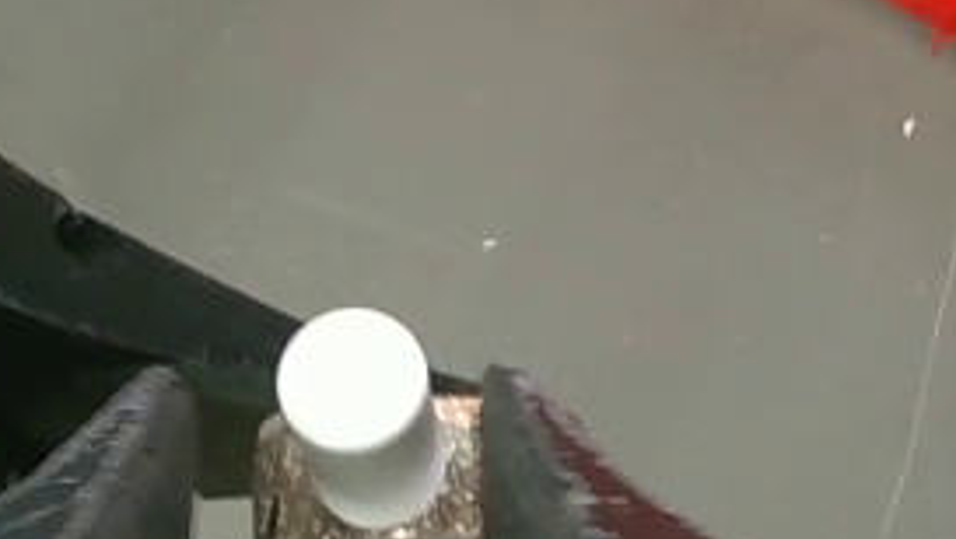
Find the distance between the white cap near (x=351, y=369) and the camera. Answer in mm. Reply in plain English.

From the lens, the white cap near (x=351, y=369) is about 141mm away.

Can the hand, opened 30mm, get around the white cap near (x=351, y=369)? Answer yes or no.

Yes.

